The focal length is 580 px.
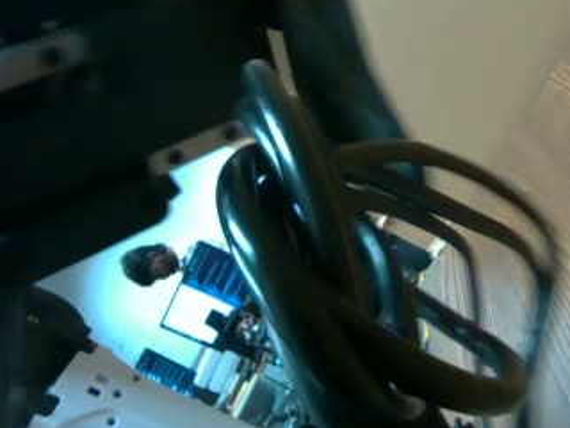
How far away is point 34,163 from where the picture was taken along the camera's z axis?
17.6cm

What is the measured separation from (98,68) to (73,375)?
302 mm

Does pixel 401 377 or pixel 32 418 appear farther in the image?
pixel 32 418

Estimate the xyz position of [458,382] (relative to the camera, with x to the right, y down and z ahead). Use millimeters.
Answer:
(26, 25, 83)

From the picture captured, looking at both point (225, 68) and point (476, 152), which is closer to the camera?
point (225, 68)

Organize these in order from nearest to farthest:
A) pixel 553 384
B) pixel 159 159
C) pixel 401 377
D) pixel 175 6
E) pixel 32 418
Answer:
pixel 401 377, pixel 175 6, pixel 159 159, pixel 32 418, pixel 553 384

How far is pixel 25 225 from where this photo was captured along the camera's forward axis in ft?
0.594

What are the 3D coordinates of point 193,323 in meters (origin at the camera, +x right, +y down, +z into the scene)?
(-0.439, 0.546, 3.043)

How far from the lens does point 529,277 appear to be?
0.603 metres

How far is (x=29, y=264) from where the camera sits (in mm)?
183

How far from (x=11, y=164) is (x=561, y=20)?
0.841 metres

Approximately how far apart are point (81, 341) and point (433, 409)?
0.394 meters

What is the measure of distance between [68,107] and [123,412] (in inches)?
11.65

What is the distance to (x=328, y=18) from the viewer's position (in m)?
0.155

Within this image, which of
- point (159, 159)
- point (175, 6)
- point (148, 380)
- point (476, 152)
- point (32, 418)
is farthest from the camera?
point (476, 152)

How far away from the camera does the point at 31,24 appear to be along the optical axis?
16.2 centimetres

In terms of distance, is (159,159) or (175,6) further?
(159,159)

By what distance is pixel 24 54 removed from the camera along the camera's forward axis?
0.161 meters

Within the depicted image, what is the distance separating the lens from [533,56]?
2.711ft

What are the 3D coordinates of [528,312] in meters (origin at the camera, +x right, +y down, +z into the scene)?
(0.254, 0.104, 0.575)

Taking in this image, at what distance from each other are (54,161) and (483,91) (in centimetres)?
79.3

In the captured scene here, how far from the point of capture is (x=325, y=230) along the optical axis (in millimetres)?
84

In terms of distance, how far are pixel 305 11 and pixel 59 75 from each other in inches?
2.67
